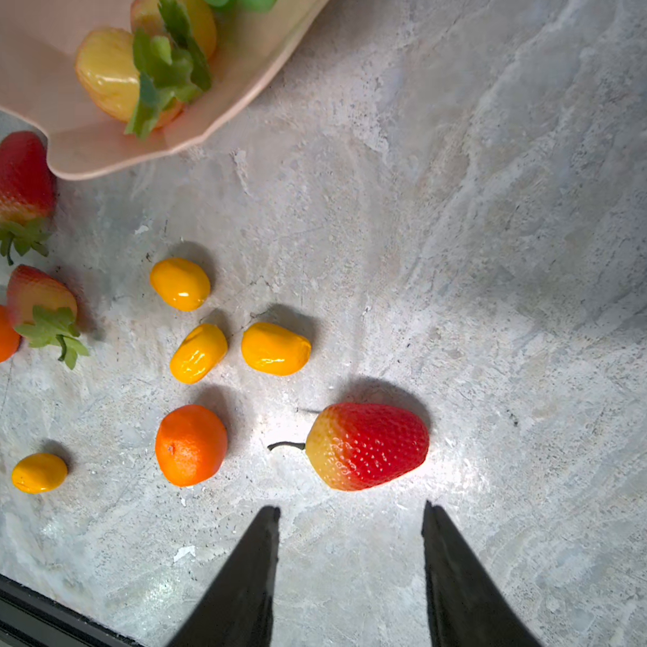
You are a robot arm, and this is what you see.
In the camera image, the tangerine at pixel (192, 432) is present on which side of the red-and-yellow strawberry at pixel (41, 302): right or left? Right
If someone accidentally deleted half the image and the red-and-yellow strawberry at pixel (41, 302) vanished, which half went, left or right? Left
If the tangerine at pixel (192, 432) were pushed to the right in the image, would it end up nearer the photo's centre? Yes
